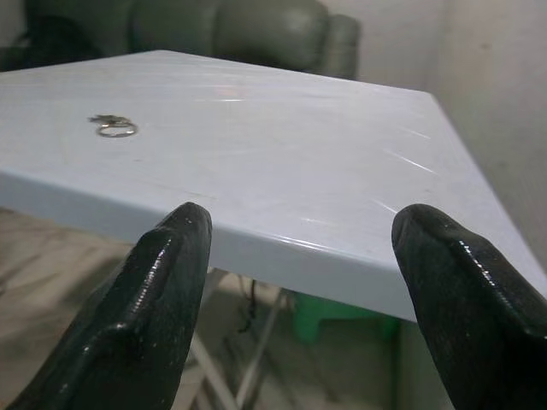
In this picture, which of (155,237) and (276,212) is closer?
(155,237)

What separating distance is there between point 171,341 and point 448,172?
1.314 feet

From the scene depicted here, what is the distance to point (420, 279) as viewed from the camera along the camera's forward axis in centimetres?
8.6

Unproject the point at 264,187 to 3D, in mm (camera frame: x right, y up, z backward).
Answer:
(-7, 11, -309)

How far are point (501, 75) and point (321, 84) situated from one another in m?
0.448

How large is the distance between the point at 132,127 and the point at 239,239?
0.238 m

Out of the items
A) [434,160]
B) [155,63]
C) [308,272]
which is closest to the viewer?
[308,272]

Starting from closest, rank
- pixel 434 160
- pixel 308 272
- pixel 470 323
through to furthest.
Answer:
pixel 470 323, pixel 308 272, pixel 434 160

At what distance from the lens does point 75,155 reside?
33.0 cm

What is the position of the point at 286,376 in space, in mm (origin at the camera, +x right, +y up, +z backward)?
(38, -475, -942)

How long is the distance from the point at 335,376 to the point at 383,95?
74.7 cm

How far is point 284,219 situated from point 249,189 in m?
0.053

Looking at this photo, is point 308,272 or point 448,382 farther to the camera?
point 308,272

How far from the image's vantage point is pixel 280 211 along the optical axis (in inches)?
10.79

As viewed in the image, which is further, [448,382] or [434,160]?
[434,160]

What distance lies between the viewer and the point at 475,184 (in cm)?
37.5

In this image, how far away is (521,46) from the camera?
2.648 feet

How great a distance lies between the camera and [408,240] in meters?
0.094

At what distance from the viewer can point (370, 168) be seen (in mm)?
383

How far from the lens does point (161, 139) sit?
0.382 meters

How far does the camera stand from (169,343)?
0.220 ft

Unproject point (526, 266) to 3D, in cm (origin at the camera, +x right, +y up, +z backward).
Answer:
(17.8, -4.7, -24.4)
